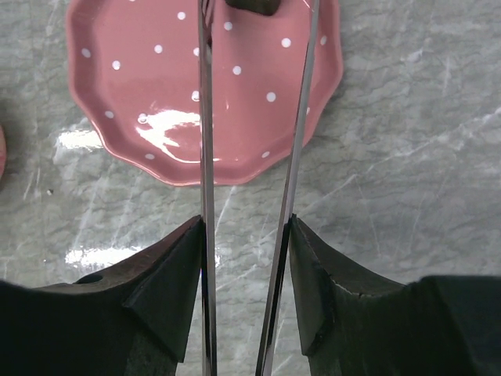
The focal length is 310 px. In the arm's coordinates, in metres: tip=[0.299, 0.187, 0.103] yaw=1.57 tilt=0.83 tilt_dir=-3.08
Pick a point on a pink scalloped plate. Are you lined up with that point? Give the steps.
Pink scalloped plate: pixel (133, 48)
Spot straight below the gripper: (259, 203)
Gap right in the image ≈ -0.094 m
Gap up in the image ≈ 0.117 m
Image right, in the arm's axes = (cos(yaw), sin(yaw)) = (cos(1.57), sin(1.57)) = (0.001, 1.000)
Image up, in the arm's axes = (-sin(yaw), cos(yaw)) = (-1.000, 0.001)
Move = gap right × image right + gap up × image up = -0.094 × (0.001, 1.000) + 0.117 × (-1.000, 0.001) = (-0.117, -0.094) m
New position = tip + move = (0.299, 0.187) + (-0.117, -0.094) = (0.182, 0.093) m
Distance to move = √((-0.117)² + (-0.094)²) = 0.150 m
Lined up (within 0.02 m)? 0.150 ≥ 0.02, so no
